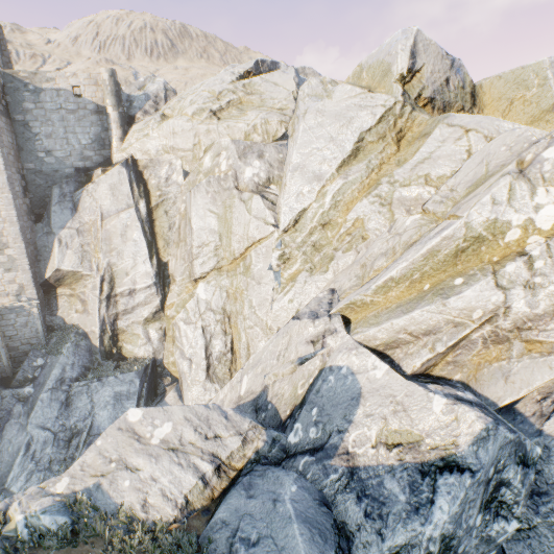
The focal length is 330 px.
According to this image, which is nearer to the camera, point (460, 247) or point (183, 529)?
point (183, 529)

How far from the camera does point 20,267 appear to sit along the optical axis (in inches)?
826

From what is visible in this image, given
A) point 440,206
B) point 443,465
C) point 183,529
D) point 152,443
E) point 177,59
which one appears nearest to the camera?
point 443,465

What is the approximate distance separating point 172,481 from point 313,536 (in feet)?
10.5

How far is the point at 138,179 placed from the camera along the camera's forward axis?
73.4 ft

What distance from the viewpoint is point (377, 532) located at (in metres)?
4.89

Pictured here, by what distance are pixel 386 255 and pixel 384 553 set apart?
8.07 metres

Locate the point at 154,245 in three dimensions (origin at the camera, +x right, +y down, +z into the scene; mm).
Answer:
(-7782, -1995, 21308)

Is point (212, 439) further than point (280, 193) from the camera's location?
No

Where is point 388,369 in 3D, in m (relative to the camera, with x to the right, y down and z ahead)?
(2.34, 1.94, 6.99)

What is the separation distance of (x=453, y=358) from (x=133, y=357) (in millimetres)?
18496

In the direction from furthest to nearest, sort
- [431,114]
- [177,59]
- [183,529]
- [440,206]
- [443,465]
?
[177,59] > [431,114] > [440,206] > [183,529] > [443,465]

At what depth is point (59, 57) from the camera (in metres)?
67.2

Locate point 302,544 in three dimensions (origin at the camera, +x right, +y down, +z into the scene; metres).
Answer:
(0.37, 3.95, 4.94)

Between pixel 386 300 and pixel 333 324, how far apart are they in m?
1.58

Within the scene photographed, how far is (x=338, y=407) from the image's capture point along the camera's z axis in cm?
711

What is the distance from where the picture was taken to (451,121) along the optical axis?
12.8 metres

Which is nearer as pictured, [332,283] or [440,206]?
[440,206]

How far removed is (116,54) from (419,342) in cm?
9087

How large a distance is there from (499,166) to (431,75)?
8648 millimetres

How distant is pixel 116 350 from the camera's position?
20.7 metres

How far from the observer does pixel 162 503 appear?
21.3 ft

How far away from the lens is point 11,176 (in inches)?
804
